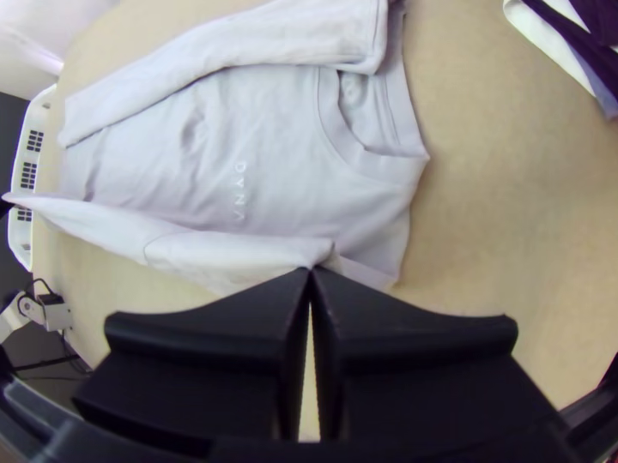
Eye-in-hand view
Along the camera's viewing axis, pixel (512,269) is 18.7 cm out.
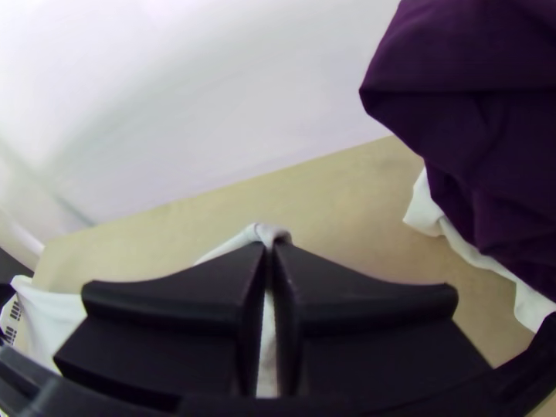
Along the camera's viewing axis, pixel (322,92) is 31.3 cm out.
